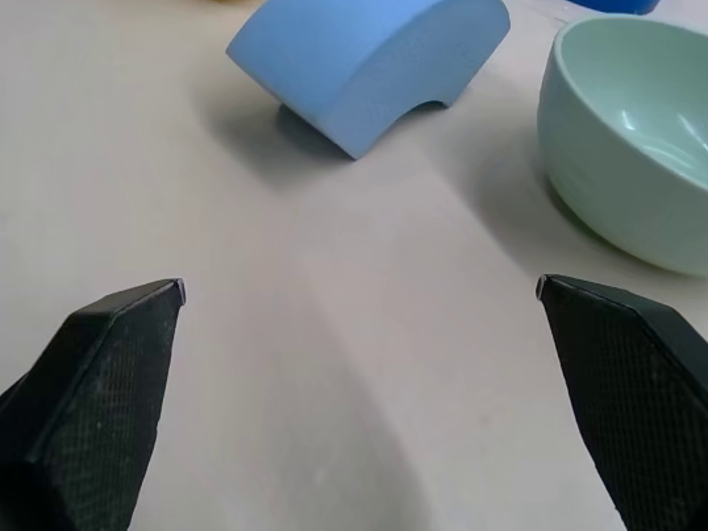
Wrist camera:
how much further is the spot at (349, 120) than the spot at (69, 352) from the cam
A rough figure will do.
Answer:
Around 13 cm deeper.
The spot at (509, 480) or the spot at (496, 223), farther from camera?
Answer:
The spot at (496, 223) is the farther one.
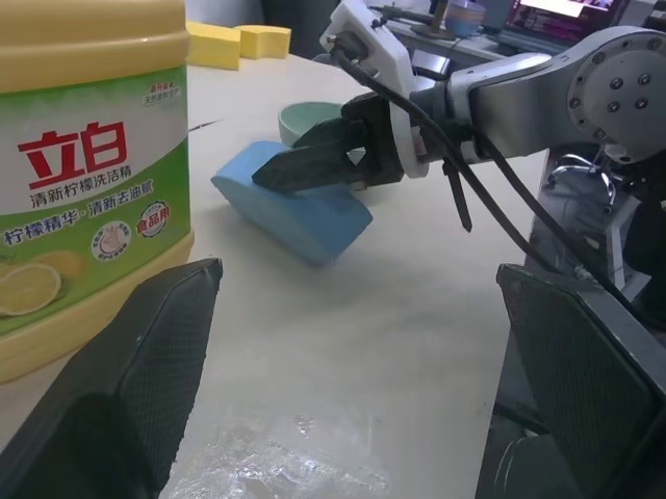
how much further is the spot at (298, 199) than the spot at (626, 373) from the cam
A rough figure will do.
Answer:
Around 21 cm deeper.
The spot at (382, 288) or the spot at (174, 114), farther from camera?
Answer:
The spot at (382, 288) is the farther one.
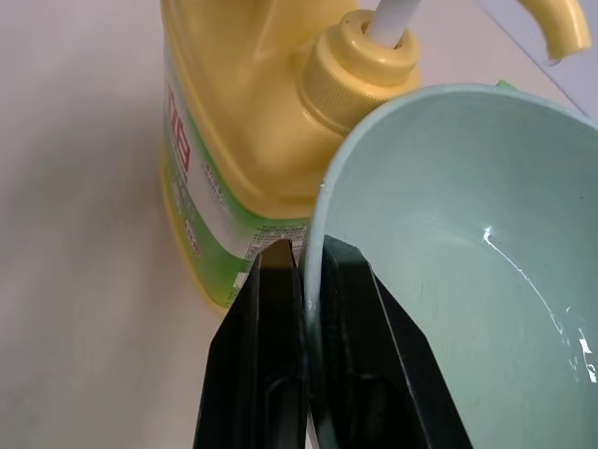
how much further is the spot at (281, 97) than the spot at (386, 334) from the cam
A rough figure will do.
Answer:
Around 6 cm deeper.
The spot at (341, 117) or the spot at (416, 237), farther from camera?
Answer:
The spot at (416, 237) is the farther one.
